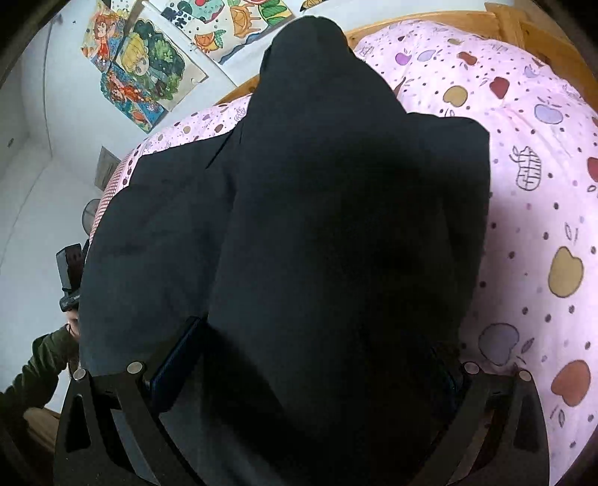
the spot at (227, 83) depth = 52.1 cm
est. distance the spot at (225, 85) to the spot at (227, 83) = 1.0 cm
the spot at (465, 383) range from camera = 5.4 cm
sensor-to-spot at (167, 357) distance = 7.0 cm
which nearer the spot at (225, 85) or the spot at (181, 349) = The spot at (181, 349)
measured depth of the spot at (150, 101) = 58.9 cm
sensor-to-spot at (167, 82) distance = 51.0 cm
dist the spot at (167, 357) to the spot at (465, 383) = 10.9 cm
